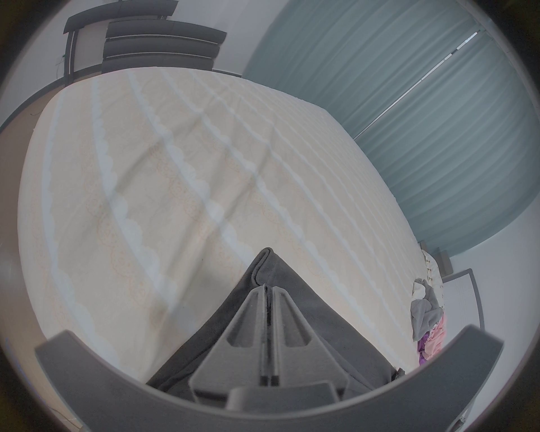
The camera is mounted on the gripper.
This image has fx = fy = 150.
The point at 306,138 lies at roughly 15 inches from the camera.
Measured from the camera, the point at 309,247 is 8 inches away.
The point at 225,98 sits 11 inches from the camera.
